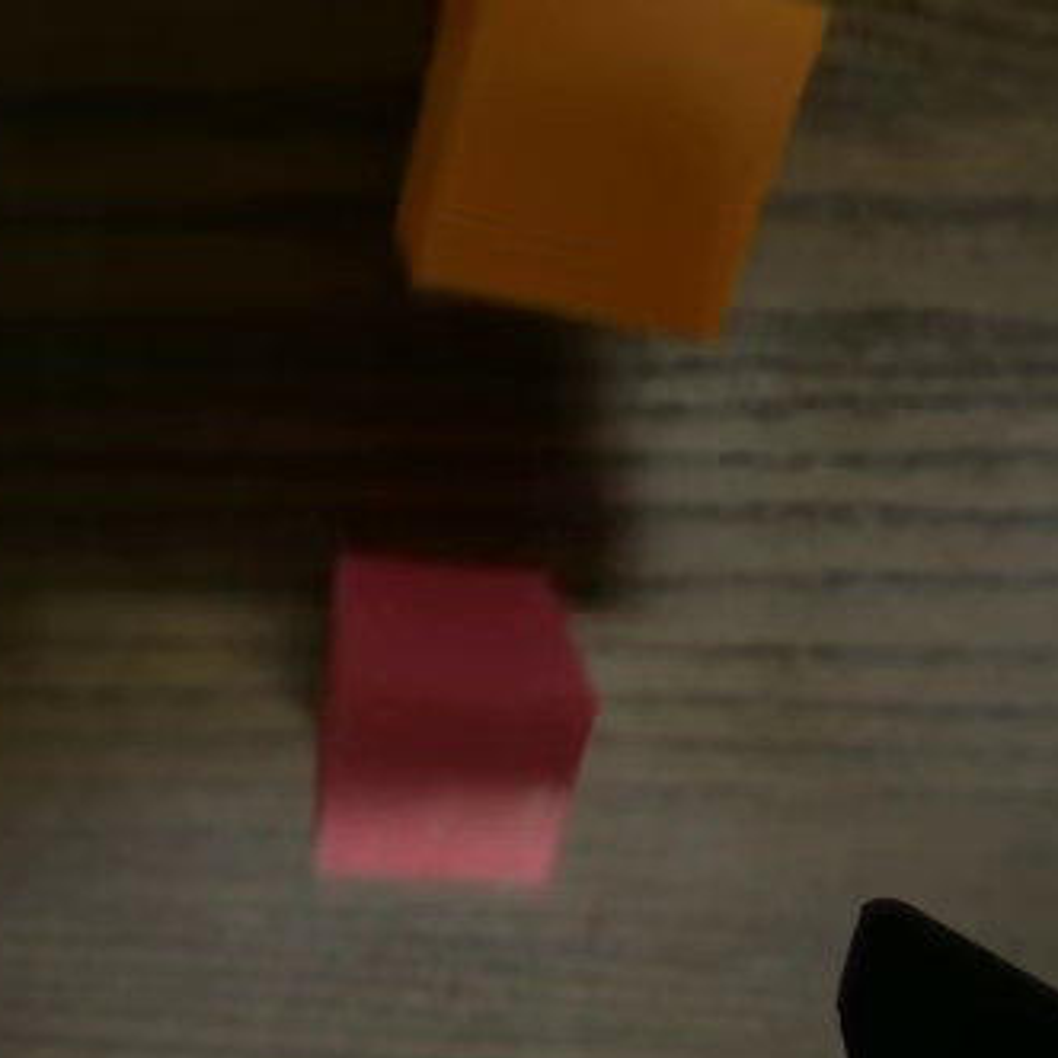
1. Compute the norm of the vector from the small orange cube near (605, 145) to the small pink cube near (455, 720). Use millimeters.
52 millimetres.
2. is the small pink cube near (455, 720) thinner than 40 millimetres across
Yes.
